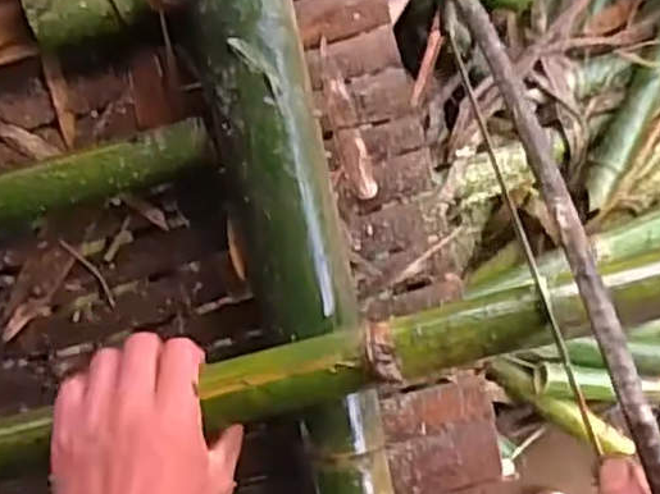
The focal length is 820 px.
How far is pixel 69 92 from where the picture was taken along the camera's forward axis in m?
0.556

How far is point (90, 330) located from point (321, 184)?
0.647 ft

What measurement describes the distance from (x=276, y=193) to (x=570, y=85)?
2.046 feet

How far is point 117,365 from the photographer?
459mm

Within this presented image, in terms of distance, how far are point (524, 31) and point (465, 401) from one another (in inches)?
22.75

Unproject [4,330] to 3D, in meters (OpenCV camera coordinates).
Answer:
(-0.227, 0.059, 0.550)

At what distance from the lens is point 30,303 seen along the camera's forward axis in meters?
0.555

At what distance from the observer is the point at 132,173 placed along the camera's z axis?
516 mm

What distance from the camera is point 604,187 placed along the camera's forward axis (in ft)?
3.182

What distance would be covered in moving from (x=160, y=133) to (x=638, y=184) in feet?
2.196

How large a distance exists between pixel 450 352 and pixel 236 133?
17.8cm

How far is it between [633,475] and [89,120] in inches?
15.94

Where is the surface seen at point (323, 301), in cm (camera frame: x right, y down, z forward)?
(-0.5, 3.4, 49.8)

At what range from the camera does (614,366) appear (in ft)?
1.109

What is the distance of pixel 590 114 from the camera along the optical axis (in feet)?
3.268

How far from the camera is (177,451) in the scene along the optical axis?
425 millimetres

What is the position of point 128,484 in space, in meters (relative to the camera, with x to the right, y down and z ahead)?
(-0.106, 0.125, 0.416)

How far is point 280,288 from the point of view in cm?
48.8
